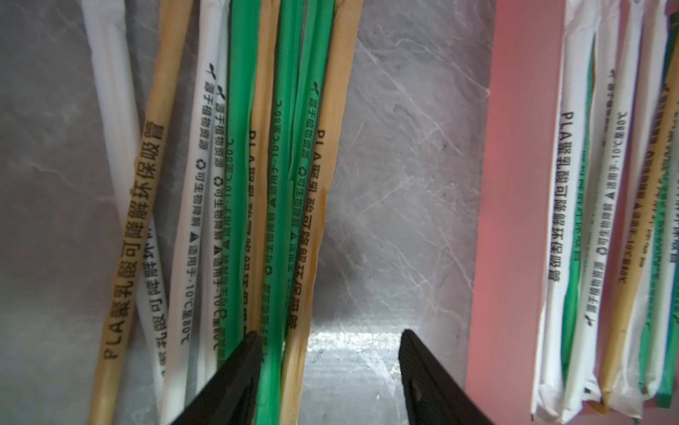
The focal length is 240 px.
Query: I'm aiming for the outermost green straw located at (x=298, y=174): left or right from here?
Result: Should be left.
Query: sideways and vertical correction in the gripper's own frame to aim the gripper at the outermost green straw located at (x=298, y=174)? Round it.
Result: The gripper should go 2 centimeters left and 5 centimeters up.
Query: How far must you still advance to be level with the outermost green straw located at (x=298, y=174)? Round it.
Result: 5 centimeters more.
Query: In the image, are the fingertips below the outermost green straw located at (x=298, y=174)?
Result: Yes.
